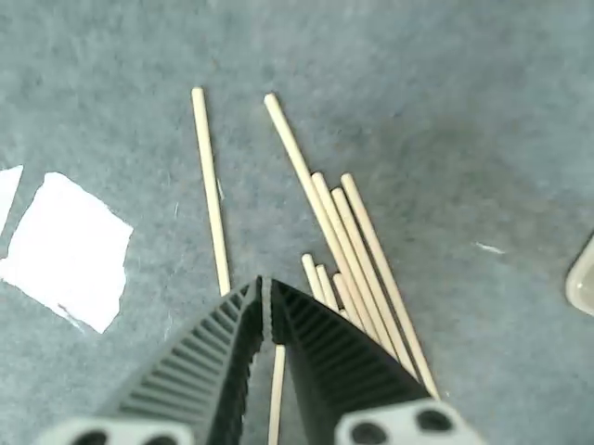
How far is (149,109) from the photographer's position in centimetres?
21.0

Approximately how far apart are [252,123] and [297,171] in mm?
34

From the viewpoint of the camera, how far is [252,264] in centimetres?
23.5

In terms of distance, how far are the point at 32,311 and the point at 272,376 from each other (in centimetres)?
13.8

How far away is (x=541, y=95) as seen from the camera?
0.23 meters

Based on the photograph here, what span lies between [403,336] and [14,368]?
22.4cm

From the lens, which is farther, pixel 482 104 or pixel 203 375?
pixel 482 104

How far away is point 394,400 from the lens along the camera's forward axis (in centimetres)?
7.9

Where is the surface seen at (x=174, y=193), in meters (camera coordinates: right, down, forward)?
(-0.064, -0.016, 0.221)

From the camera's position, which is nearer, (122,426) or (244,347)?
(122,426)

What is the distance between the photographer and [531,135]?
0.24m

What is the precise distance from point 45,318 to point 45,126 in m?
0.10

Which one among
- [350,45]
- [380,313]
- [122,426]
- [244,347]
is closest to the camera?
[122,426]

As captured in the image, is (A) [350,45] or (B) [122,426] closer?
(B) [122,426]

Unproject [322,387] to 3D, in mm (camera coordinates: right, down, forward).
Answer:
(6, 33, 86)

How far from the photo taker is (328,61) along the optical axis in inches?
8.45

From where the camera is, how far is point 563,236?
0.25m

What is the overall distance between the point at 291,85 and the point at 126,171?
95 millimetres

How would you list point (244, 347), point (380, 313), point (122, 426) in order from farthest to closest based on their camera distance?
point (380, 313) > point (244, 347) > point (122, 426)

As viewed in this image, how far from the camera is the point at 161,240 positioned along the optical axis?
22.6 centimetres

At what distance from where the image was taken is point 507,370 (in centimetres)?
27.1

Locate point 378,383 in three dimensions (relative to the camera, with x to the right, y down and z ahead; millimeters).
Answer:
(17, 32, 85)

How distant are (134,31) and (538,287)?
0.882 feet
